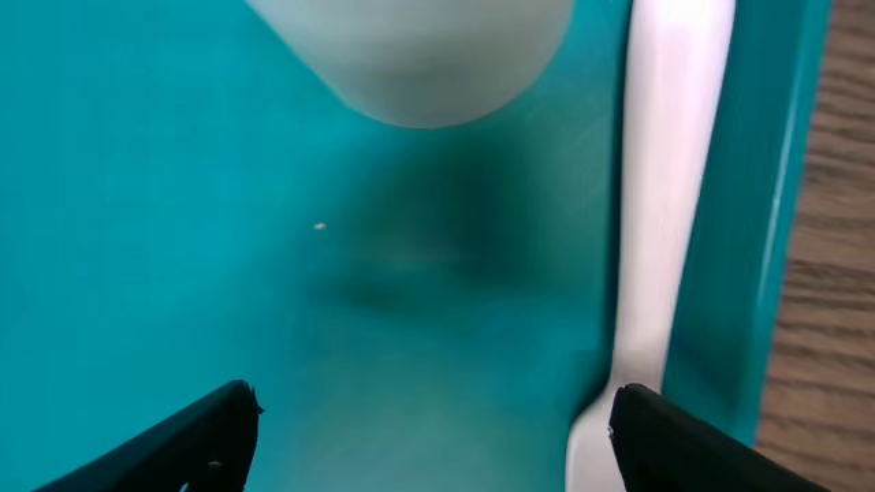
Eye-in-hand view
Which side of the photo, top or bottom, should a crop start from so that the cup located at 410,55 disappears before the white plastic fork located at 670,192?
top

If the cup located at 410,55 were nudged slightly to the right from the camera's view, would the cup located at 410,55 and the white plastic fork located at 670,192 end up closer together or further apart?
closer together

